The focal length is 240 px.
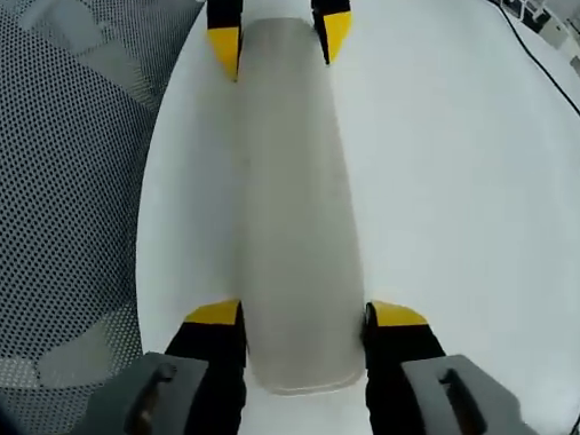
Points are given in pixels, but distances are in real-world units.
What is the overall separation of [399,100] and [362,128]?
4.6cm

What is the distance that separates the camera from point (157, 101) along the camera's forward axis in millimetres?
175

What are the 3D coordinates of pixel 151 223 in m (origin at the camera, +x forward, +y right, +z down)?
(0.137, -0.088, 0.006)

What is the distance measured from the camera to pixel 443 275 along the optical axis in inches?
5.16

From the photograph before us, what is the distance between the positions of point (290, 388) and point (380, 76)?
21.7 cm

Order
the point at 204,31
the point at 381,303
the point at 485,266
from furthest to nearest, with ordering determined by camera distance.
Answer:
the point at 204,31, the point at 485,266, the point at 381,303

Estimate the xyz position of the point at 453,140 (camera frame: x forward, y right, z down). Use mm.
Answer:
(151, 128, -58)

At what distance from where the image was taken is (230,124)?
151mm

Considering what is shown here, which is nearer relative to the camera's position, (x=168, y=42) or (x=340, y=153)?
(x=340, y=153)

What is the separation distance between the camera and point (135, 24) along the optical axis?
13.3cm

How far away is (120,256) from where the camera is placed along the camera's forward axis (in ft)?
0.474

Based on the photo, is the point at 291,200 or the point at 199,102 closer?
the point at 291,200

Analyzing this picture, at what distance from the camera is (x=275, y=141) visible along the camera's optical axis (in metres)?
0.107

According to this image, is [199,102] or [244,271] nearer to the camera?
[244,271]

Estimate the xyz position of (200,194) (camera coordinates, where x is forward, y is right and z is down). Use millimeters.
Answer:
(141, -55, -14)

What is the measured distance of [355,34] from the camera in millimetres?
173

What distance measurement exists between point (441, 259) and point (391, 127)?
0.315 feet

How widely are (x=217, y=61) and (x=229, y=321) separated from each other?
18.8 cm

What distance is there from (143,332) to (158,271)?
4.4cm

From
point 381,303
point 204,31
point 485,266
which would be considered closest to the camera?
point 381,303

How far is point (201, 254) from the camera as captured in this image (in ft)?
0.439

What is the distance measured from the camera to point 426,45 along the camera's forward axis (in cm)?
17.6

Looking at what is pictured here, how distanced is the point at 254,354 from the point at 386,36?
0.274 metres
